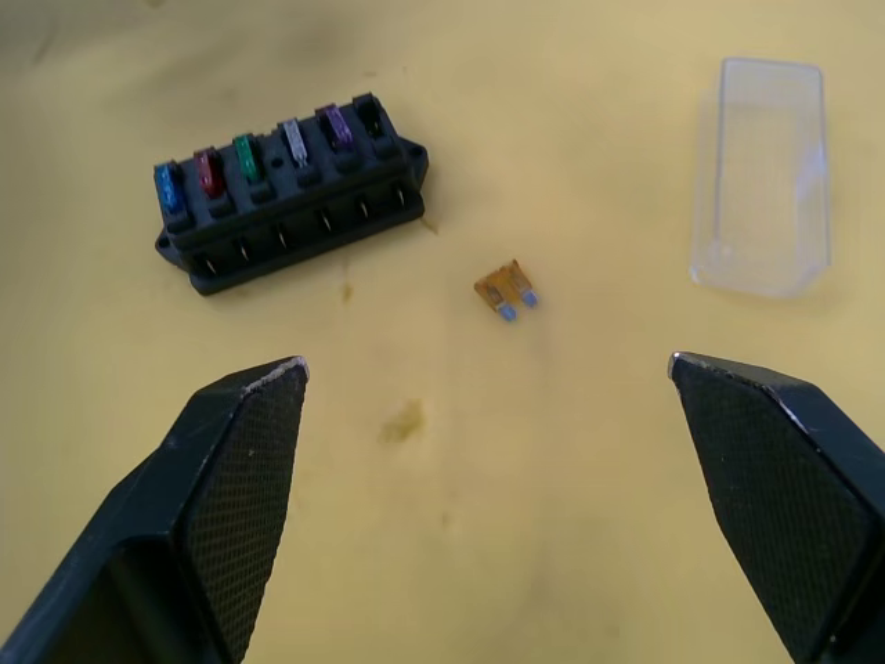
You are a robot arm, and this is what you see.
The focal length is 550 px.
[request] The orange fuse at [505, 289] width?
[reply] 1.8 cm
